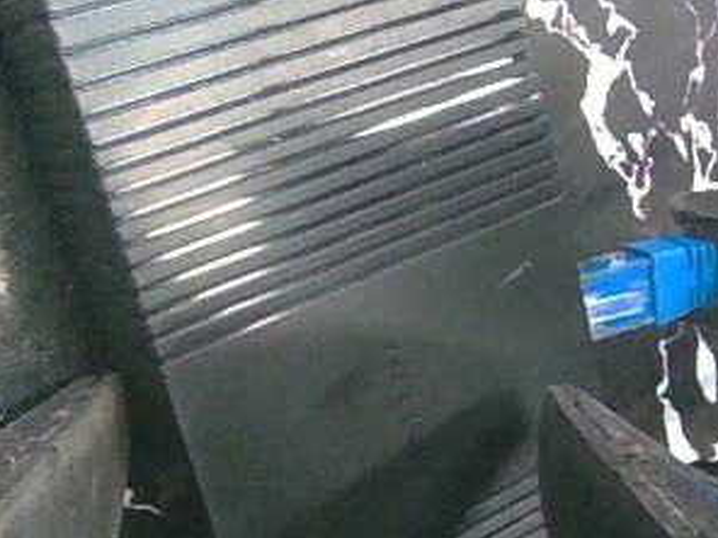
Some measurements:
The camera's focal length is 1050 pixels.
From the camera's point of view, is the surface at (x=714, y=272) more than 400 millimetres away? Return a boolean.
False

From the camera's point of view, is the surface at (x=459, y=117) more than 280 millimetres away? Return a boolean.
False

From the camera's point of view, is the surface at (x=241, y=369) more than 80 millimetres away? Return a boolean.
True

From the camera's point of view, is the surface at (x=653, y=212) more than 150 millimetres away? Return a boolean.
True

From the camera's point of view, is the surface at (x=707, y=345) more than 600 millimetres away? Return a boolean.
False

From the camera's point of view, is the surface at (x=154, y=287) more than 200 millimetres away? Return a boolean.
False

